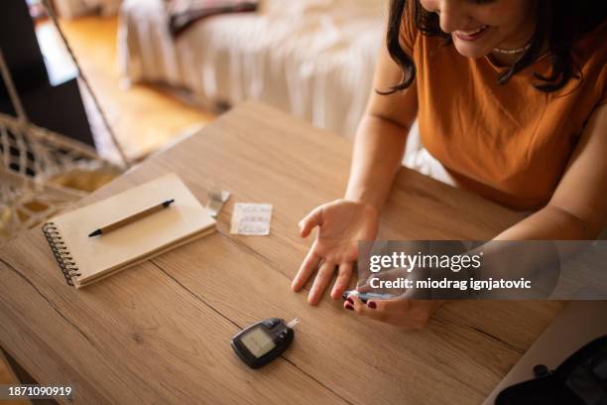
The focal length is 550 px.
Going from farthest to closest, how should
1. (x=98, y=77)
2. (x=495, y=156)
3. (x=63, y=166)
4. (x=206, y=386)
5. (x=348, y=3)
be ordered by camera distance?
(x=98, y=77)
(x=348, y=3)
(x=63, y=166)
(x=495, y=156)
(x=206, y=386)

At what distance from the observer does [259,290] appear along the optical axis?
885mm

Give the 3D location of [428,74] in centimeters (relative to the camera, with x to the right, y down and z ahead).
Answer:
(23, -23, 100)

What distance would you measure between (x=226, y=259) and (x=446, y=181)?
0.55 metres

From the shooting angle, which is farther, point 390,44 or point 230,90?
point 230,90

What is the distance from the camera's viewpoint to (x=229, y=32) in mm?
2352

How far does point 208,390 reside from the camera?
76 centimetres

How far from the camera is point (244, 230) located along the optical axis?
3.23 feet

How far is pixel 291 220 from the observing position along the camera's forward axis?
100 cm

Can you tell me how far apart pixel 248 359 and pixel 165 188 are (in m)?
0.41

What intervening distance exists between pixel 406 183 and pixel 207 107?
1.89 metres

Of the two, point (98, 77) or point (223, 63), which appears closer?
point (223, 63)

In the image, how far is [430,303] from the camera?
837 millimetres

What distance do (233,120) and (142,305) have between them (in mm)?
514

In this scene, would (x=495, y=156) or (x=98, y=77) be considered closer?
(x=495, y=156)

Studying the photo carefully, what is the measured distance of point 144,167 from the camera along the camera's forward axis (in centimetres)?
112

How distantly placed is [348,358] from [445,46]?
57 cm

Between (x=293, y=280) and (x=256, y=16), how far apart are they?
1.80m

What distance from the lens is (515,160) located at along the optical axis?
0.97 m

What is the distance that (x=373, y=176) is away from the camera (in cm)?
103

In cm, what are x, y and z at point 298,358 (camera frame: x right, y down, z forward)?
(-1, 23, 79)

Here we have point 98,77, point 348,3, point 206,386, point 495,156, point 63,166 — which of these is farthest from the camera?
point 98,77

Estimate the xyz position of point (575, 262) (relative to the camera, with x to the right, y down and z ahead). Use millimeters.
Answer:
(448, 99, 899)
